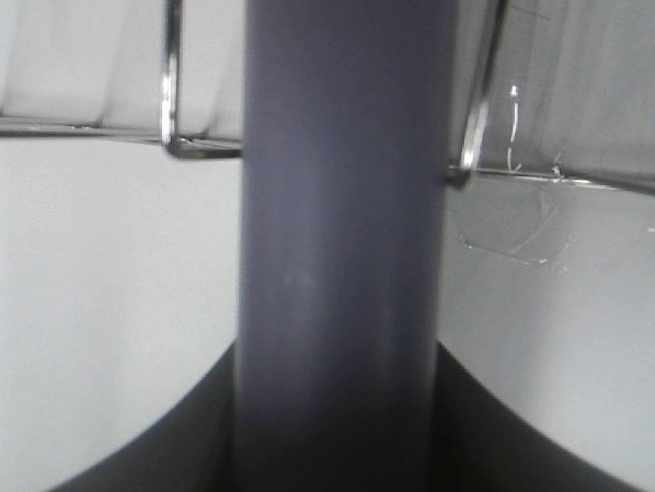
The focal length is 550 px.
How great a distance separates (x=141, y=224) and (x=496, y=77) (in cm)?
12.7

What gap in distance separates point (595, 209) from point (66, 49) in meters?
0.18

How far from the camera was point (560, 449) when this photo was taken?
7.5 centimetres

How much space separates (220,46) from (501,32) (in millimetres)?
86

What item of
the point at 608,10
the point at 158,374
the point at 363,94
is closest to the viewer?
the point at 363,94

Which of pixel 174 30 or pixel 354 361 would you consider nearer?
pixel 354 361

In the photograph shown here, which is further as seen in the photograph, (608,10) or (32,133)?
(32,133)

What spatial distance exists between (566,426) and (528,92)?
0.11 metres

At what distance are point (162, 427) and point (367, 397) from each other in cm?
3.0

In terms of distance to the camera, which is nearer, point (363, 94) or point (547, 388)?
point (363, 94)

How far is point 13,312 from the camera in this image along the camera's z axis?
8.34 inches

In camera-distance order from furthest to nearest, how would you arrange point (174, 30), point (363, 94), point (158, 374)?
point (158, 374), point (174, 30), point (363, 94)

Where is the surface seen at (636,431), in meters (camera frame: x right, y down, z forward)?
(0.098, 0.059, 0.178)

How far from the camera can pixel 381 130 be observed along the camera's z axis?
0.228ft

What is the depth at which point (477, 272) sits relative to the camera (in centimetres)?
17.5

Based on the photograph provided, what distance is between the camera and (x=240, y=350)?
0.09 m

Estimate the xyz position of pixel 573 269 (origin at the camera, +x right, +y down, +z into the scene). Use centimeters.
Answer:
(7.5, 0.7, 16.9)

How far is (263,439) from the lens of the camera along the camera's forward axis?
0.08 m

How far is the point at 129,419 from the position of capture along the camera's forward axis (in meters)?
0.21

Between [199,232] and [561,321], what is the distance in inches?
4.80

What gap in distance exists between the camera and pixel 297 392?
0.08 metres

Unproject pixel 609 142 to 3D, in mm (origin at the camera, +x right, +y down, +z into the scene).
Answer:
(81, -30, 158)

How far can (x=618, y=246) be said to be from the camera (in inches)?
6.48
